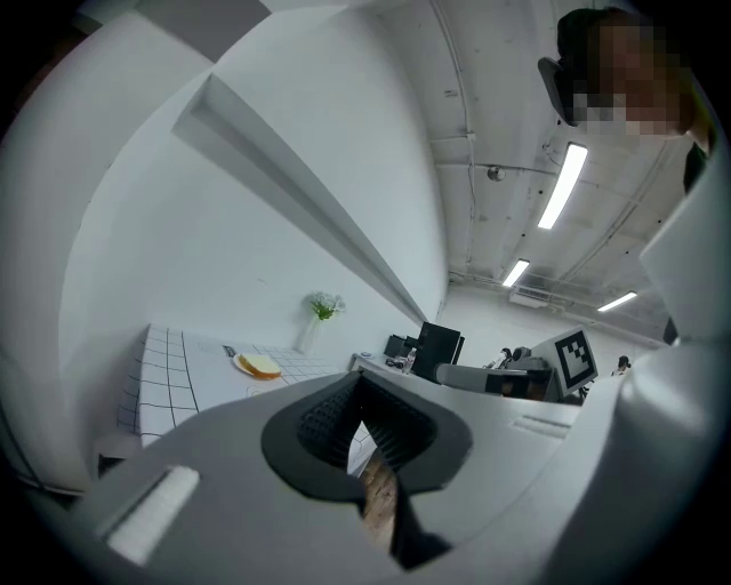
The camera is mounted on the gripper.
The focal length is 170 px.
[request] How far does point <275, 408> lie from the point of view of this shot? No need to be exact. Don't use digits.
[reply] sixty-two millimetres
[request] Camera distance of point <275, 184>? No need to be exact. Don't use digits.
[reply] five hundred eighty-seven millimetres
[request] How far away from the viewer does the bread sit? No need to be exact. Don't use digits.
[reply] four hundred eighty-four millimetres
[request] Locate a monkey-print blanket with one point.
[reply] not visible
